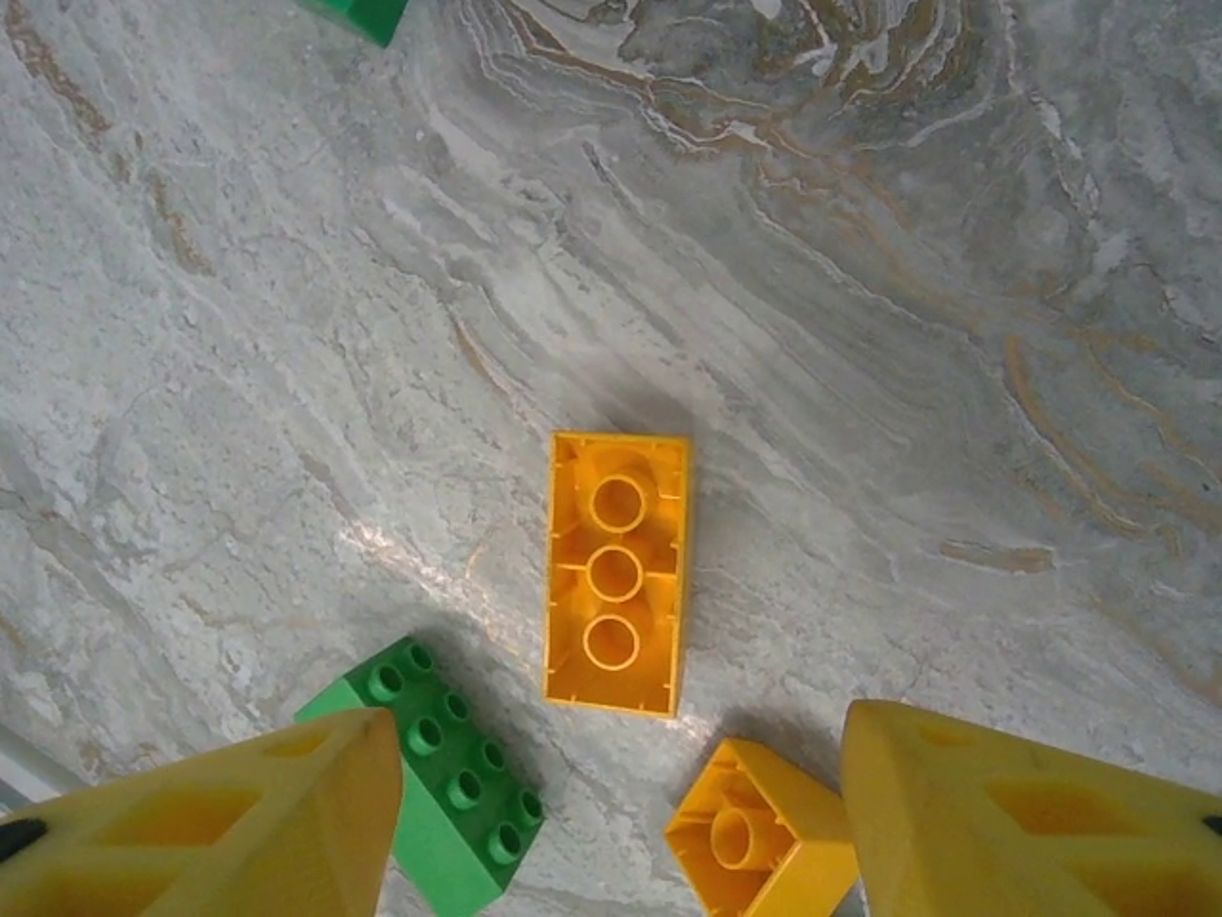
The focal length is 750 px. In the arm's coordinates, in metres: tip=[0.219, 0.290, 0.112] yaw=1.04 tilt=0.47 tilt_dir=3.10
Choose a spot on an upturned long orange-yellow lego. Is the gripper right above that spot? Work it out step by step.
Upturned long orange-yellow lego: at (615, 574)
Spot straight below the gripper: (709, 587)
Error right in the picture ≈ -0.019 m
Error up in the picture ≈ 0.007 m
Picture right, in the arm's axes = (cos(yaw), sin(yaw)) = (cos(1.04), sin(1.04)) = (0.506, 0.862)
Picture up, in the arm's axes = (-sin(yaw), cos(yaw)) = (-0.862, 0.506)
Move = error right * picture right + error up * picture up = -0.019 * (0.506, 0.862) + 0.007 * (-0.862, 0.506) = (-0.016, -0.013) m
New position = tip + move = (0.219, 0.290) + (-0.016, -0.013) = (0.203, 0.277) m
Distance to move = sqrt((-0.016)^2 + (-0.013)^2) = 0.021 m
Lined up (within 0.02 m)? 0.021 >= 0.02, so no
